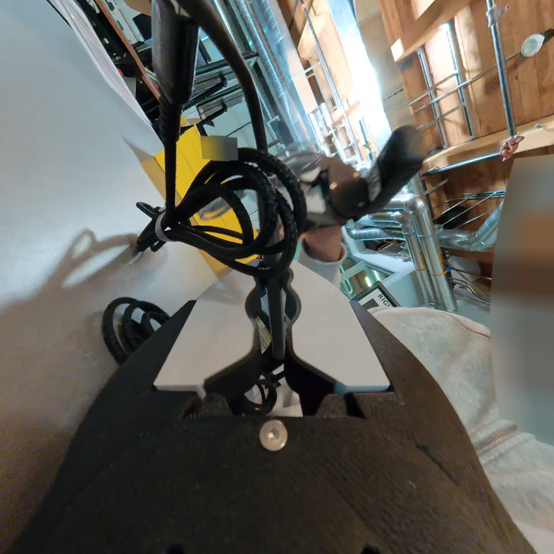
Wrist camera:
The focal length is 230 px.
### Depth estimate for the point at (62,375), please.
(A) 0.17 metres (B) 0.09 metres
B

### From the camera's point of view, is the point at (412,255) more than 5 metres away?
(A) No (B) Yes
A

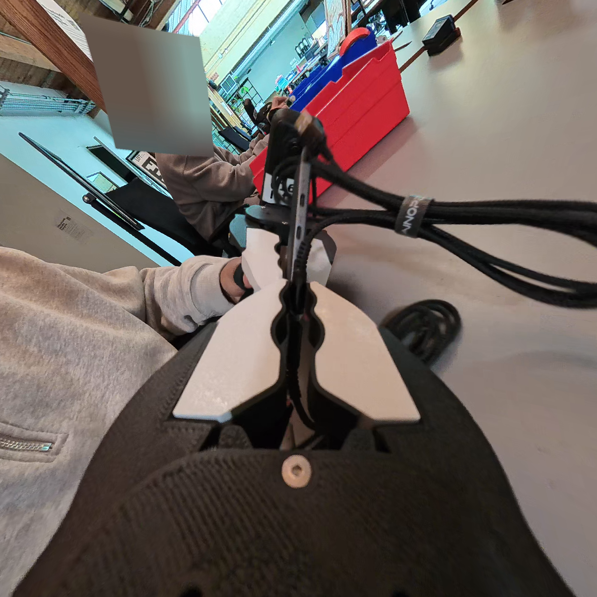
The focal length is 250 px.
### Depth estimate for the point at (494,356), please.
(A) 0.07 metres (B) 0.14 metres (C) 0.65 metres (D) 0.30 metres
B

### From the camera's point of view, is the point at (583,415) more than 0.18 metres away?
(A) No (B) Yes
A

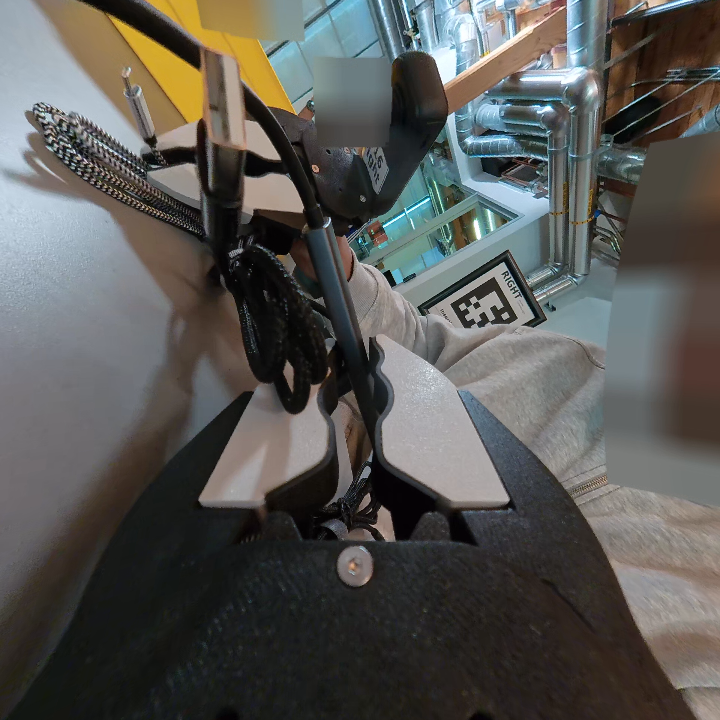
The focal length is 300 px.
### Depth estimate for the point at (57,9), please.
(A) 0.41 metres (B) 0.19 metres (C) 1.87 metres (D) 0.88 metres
B

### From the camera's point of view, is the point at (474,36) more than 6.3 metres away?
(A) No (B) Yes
A

